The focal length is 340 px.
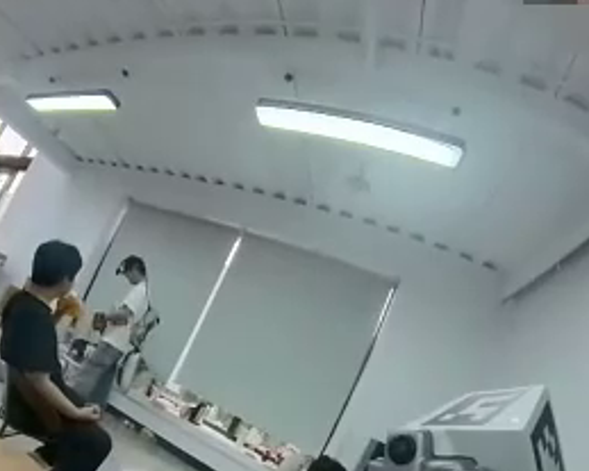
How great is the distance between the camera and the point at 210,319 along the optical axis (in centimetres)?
367.1

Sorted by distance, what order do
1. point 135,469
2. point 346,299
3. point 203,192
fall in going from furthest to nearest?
1. point 203,192
2. point 346,299
3. point 135,469

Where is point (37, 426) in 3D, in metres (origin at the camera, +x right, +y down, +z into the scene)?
(-1.165, 0.834, 1.106)

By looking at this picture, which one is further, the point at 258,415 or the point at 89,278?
the point at 89,278

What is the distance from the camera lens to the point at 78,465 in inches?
42.99

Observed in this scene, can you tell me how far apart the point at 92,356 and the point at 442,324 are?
336.3 centimetres

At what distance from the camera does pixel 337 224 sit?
3.86 meters

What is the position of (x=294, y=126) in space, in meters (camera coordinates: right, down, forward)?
(0.014, -0.677, 2.253)

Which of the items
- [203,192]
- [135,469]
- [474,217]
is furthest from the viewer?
[203,192]

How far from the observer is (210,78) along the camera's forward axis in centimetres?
262.5

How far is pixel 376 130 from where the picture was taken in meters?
2.05

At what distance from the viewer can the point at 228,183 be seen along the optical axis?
4.08m

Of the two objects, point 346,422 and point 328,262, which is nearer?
point 346,422

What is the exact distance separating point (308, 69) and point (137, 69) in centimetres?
142.1

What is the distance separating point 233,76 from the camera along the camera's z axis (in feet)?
8.38

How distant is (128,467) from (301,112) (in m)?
2.81

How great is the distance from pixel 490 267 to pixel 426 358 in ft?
3.67

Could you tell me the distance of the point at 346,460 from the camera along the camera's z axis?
2.85m

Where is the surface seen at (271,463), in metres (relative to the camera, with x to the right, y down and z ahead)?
(-0.112, 2.154, 2.851)

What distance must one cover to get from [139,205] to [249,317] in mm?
2229

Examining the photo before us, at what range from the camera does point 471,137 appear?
230.2 cm

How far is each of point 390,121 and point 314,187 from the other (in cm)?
157.0

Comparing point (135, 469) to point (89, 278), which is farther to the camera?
point (89, 278)
